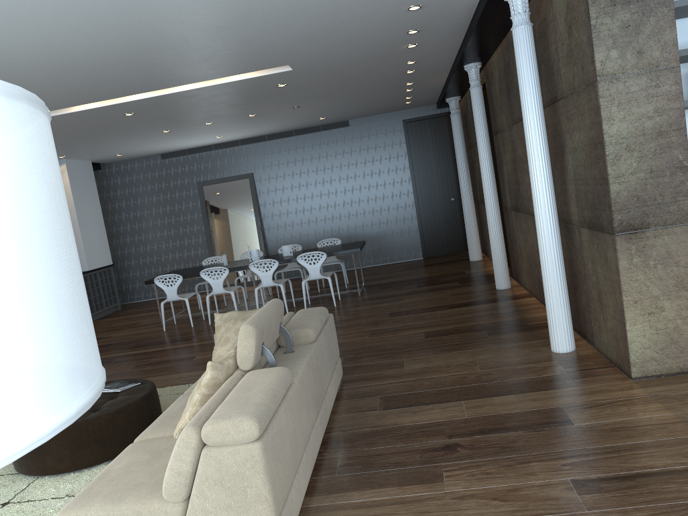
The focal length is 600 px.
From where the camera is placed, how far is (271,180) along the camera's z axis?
12.2 meters

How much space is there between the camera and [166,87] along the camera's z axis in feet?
21.2

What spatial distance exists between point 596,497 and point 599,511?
0.12 m

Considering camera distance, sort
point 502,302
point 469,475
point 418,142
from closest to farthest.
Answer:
point 469,475 < point 502,302 < point 418,142

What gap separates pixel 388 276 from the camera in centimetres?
1050

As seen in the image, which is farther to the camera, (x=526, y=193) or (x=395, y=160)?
(x=395, y=160)

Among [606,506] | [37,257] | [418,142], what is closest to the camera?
[37,257]

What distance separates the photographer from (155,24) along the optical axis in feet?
14.3

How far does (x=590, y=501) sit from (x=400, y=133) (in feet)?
32.3

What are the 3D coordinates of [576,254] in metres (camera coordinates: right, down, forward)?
(1.92, -0.03, 4.92)

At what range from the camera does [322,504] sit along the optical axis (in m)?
3.07

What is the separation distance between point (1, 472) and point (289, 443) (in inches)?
101

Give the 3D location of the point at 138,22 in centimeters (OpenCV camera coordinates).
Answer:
(-147, -168, 426)

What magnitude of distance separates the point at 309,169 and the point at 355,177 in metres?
0.96

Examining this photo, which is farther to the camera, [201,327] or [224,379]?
[201,327]

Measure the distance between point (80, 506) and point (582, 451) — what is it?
2494 mm

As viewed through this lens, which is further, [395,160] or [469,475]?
[395,160]

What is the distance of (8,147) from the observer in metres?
0.61

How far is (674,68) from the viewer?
3750mm

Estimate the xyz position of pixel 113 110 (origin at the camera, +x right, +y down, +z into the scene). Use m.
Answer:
(-2.78, -1.78, 7.19)

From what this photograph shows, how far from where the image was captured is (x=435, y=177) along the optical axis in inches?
472

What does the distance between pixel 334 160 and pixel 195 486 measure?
9.97 meters

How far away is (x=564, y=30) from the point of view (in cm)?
431
